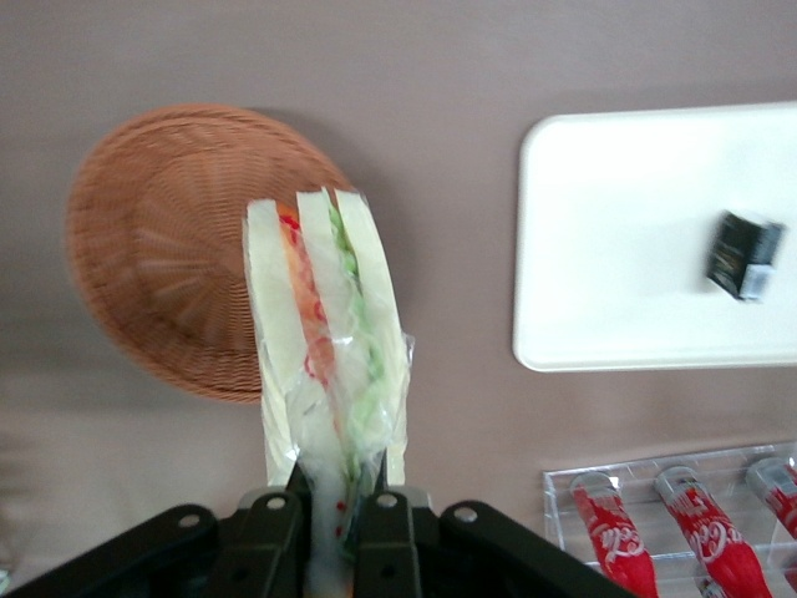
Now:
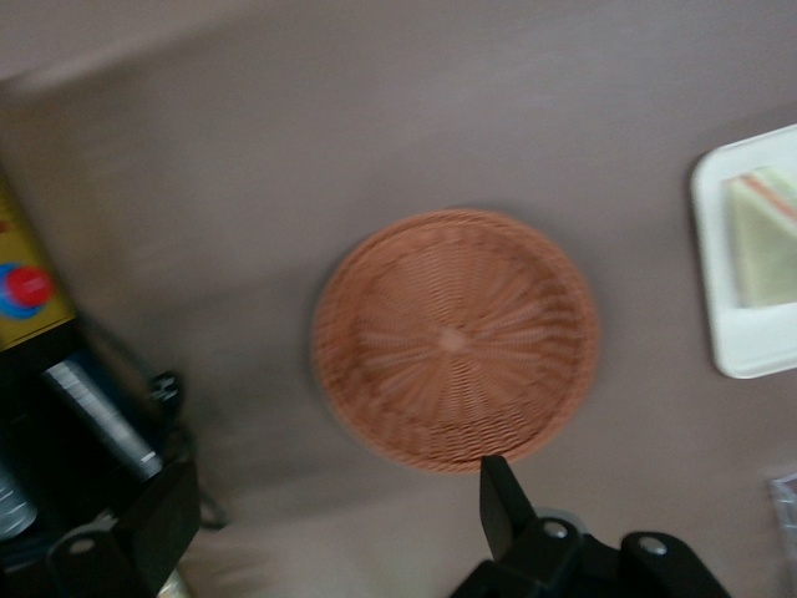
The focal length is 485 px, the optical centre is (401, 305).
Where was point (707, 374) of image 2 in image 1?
[503, 359]
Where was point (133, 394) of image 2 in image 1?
out of view
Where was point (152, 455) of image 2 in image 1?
out of view
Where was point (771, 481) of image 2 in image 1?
[544, 473]
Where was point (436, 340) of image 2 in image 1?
[218, 256]
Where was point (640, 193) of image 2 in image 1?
[466, 148]
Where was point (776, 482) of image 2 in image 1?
[546, 474]
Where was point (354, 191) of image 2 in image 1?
[143, 60]
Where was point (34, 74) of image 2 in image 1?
out of view
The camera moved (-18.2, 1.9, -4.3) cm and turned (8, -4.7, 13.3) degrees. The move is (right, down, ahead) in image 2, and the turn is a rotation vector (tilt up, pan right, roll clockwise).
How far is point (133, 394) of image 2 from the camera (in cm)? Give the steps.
In image 1: out of view, so can't triangulate
Depth by eye: about 59.2 cm
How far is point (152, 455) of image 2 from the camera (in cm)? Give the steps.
In image 1: out of view, so can't triangulate
Depth by eye: about 52.2 cm
